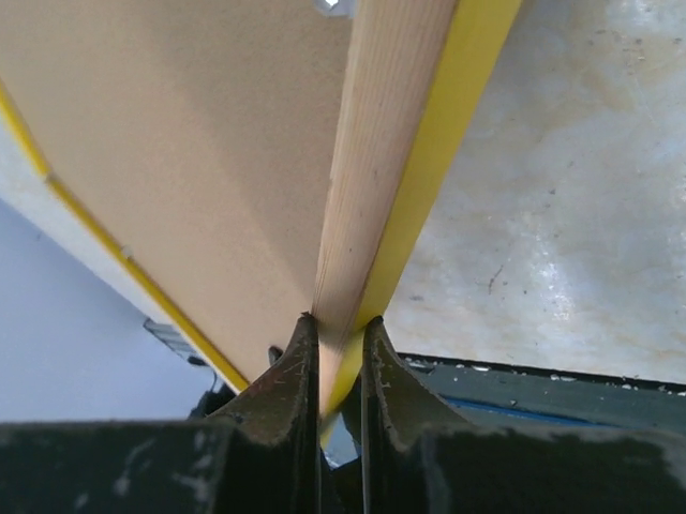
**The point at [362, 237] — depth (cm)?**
11.3 centimeters

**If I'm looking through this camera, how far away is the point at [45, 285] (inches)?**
27.5 inches

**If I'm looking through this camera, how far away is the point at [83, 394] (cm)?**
72.8 centimeters

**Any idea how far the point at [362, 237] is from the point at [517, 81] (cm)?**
10.8 centimeters

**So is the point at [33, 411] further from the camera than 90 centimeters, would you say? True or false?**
false

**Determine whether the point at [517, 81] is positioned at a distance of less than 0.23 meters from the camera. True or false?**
true

